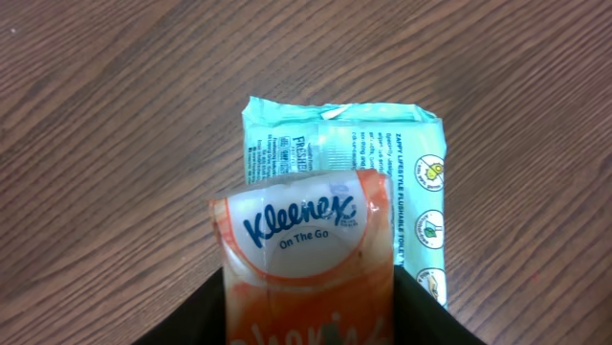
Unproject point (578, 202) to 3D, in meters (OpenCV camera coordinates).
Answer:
(0.189, 0.021, 0.215)

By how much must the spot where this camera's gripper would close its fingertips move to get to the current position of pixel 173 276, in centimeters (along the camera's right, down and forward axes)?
(-8.8, 3.5, 11.1)

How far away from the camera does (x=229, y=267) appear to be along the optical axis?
7.6 cm

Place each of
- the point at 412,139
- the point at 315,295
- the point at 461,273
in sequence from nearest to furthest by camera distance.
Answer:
the point at 315,295
the point at 412,139
the point at 461,273

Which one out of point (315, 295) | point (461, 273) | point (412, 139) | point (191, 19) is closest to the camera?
point (315, 295)

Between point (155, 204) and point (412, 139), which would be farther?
point (155, 204)

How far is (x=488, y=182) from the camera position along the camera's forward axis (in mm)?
216

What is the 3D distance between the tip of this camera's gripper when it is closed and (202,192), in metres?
0.14

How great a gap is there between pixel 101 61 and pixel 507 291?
1.076ft

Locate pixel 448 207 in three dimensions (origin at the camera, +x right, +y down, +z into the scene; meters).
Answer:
(0.098, 0.024, 0.214)

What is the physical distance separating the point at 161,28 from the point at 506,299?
0.31 meters

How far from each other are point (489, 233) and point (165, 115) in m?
0.24

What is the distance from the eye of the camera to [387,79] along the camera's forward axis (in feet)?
0.74

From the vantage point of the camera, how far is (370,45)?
22.9 centimetres

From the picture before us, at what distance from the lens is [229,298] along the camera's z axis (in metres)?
0.07

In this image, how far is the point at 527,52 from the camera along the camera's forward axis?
0.23 metres

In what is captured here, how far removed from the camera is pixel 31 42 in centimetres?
22.7

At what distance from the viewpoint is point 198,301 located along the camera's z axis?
0.07 metres

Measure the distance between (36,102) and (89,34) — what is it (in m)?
0.06

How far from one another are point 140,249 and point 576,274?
0.29 meters

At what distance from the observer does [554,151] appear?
21.9 cm

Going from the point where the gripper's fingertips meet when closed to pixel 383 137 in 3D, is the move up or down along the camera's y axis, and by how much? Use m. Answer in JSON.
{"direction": "up", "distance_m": 0.046}

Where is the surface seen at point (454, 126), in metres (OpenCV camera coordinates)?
(0.106, -0.033, 0.221)

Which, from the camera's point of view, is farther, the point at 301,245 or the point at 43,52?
the point at 43,52

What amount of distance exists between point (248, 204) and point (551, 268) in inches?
9.02

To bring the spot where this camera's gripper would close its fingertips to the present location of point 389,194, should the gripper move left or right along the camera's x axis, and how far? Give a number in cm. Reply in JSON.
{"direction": "right", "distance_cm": 2.3}

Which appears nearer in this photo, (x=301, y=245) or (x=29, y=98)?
(x=301, y=245)
